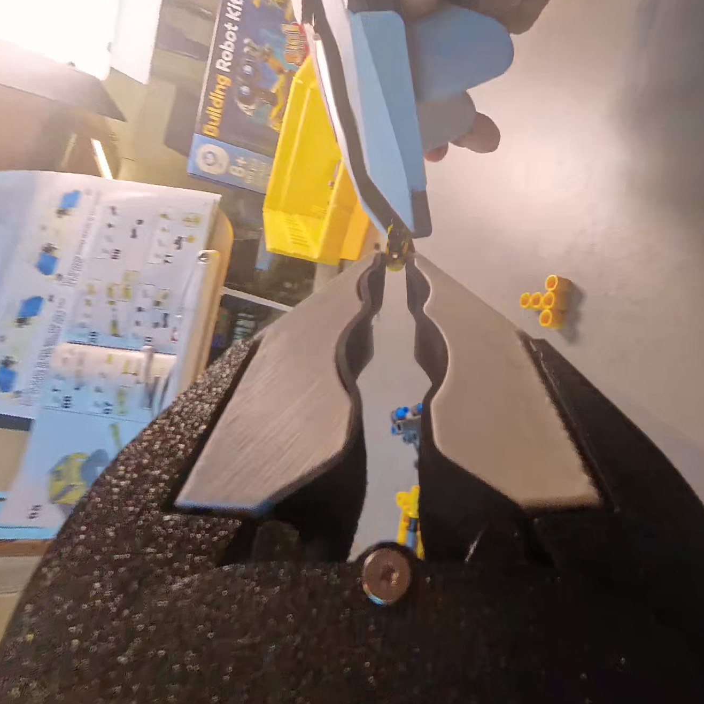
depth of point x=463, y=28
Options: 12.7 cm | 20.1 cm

12.7 cm

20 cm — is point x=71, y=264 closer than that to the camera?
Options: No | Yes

No

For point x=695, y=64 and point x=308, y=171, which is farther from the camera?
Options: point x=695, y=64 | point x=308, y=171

point x=308, y=171

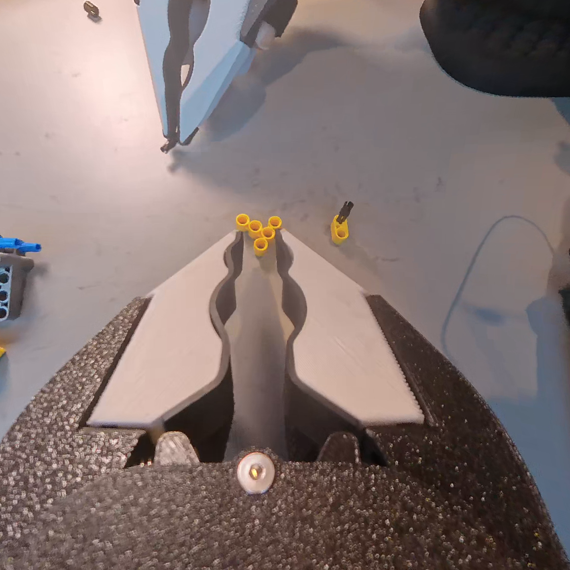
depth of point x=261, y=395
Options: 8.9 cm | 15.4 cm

15.4 cm

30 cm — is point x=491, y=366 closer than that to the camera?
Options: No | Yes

Yes

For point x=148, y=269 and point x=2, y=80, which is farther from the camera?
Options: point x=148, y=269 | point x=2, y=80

point x=2, y=80

